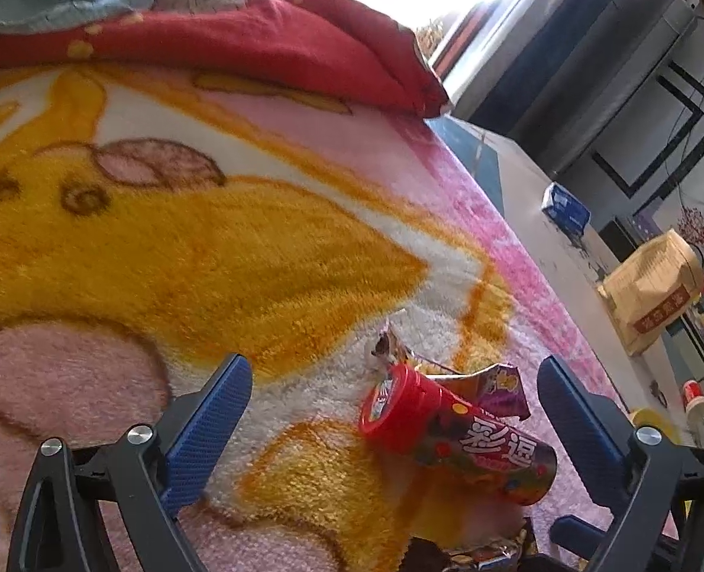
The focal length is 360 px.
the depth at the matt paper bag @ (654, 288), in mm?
573
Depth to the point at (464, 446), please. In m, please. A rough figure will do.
0.13
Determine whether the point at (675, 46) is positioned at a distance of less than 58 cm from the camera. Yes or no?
No
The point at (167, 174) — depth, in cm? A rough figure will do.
18
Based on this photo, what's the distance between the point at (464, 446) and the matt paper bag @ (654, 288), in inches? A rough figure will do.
29
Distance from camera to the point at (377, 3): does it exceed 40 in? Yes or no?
Yes
